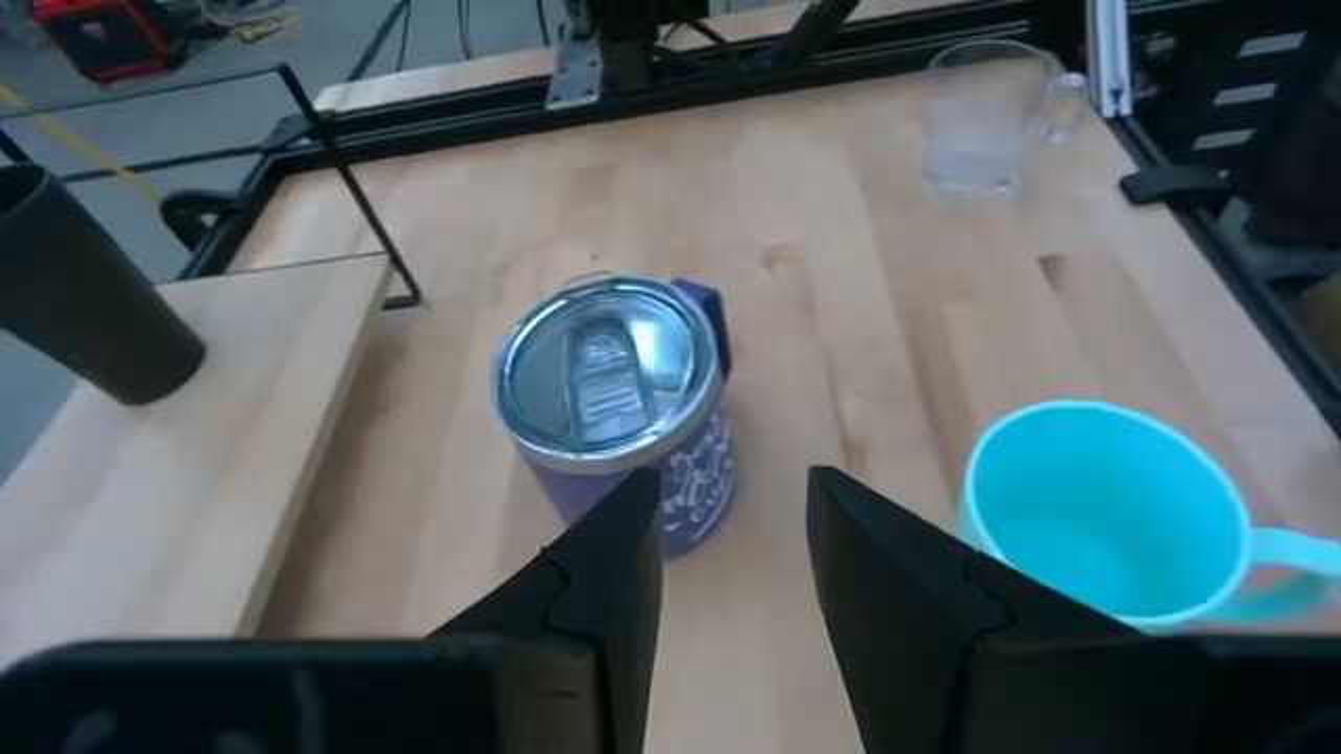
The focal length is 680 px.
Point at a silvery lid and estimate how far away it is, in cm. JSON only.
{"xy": [608, 378], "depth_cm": 29.1}
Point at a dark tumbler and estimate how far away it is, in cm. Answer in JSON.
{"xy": [86, 311], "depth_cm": 36.6}
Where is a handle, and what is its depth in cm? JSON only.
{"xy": [1283, 547], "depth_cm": 22.1}
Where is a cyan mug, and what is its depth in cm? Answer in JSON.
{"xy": [1101, 503], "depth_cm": 28.1}
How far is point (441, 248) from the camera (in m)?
0.547
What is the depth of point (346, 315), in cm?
43.9
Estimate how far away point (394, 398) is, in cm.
44.8
